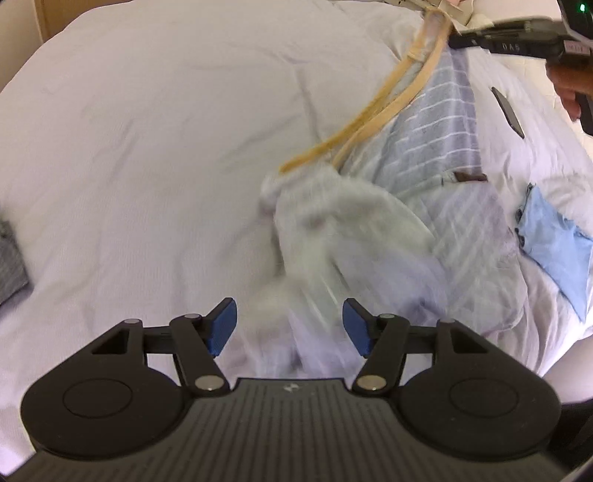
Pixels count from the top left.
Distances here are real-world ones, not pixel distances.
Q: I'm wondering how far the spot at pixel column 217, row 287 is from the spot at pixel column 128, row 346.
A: 18.9 cm
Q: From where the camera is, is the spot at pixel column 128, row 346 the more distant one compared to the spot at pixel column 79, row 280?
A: nope
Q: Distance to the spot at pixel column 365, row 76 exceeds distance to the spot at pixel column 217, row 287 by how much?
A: 25.9 cm
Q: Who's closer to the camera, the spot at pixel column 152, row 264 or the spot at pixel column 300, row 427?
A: the spot at pixel column 300, row 427
